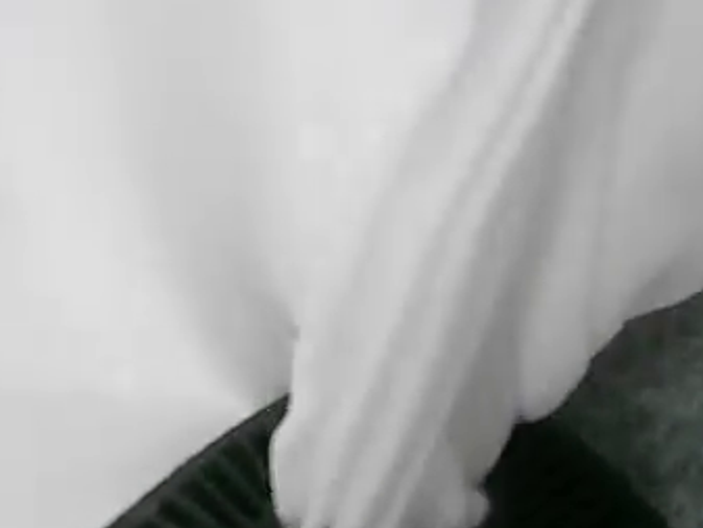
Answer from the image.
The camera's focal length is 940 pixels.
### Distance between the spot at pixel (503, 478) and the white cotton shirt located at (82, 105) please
6.3 cm.

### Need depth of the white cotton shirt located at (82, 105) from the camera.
10.7 cm.

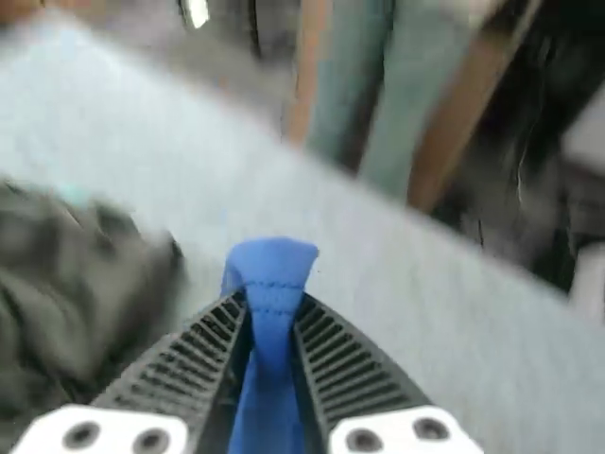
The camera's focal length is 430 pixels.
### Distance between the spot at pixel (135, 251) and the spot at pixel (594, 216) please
154.3 cm.

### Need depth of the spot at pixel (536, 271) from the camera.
138.8 cm.

